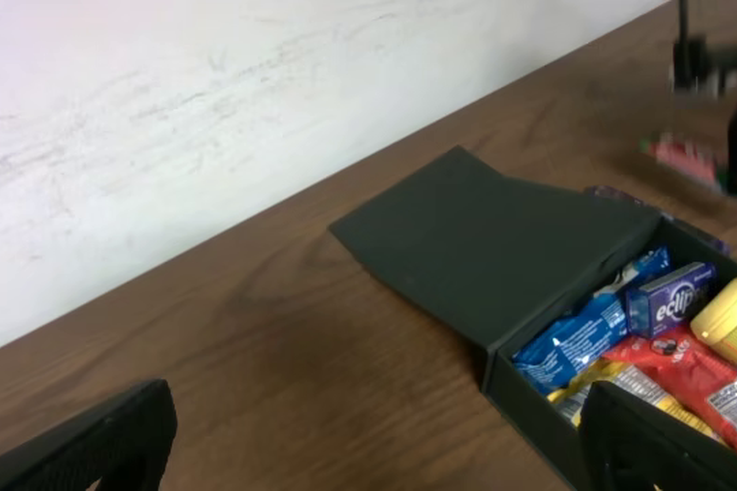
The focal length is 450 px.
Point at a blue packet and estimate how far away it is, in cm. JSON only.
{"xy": [583, 334], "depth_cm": 34.5}
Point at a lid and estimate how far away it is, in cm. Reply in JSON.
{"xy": [734, 302], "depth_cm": 30.9}
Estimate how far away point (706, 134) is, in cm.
53.2
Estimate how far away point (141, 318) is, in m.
0.46
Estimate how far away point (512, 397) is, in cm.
33.5
